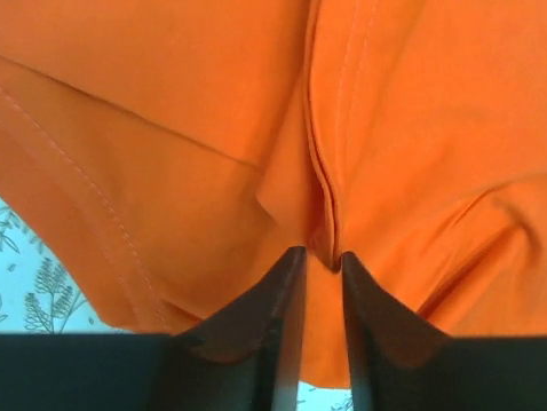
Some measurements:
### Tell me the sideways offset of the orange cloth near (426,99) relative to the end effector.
Right: 4.2 cm

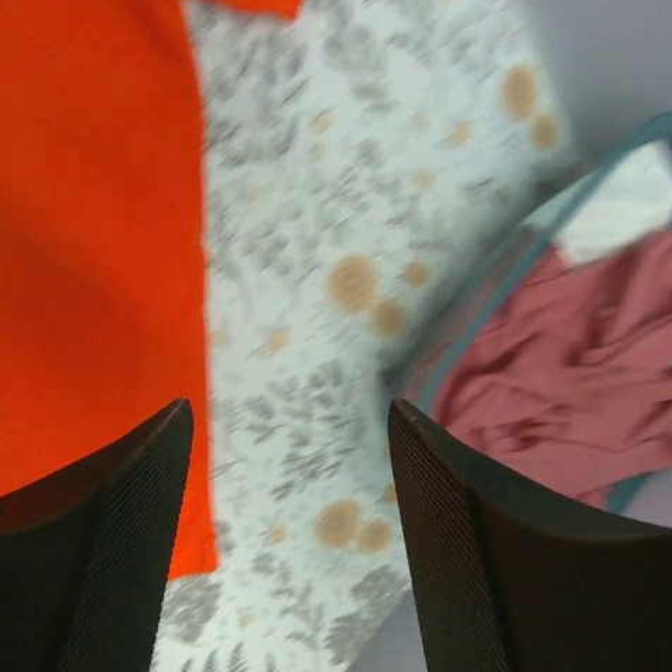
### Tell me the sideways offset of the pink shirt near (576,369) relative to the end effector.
Right: 20.2 cm

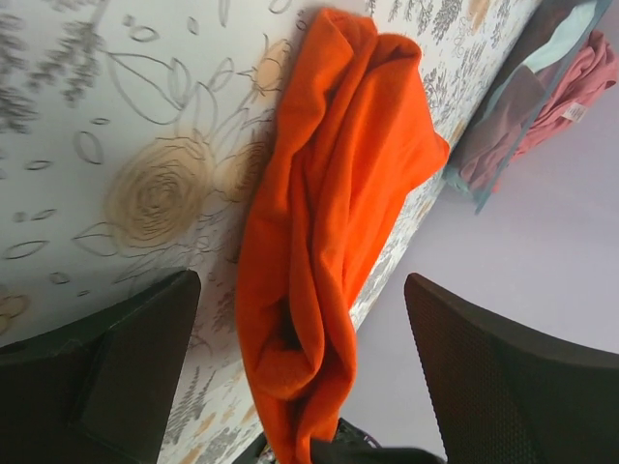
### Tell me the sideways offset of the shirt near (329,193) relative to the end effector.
Right: 1.2 cm

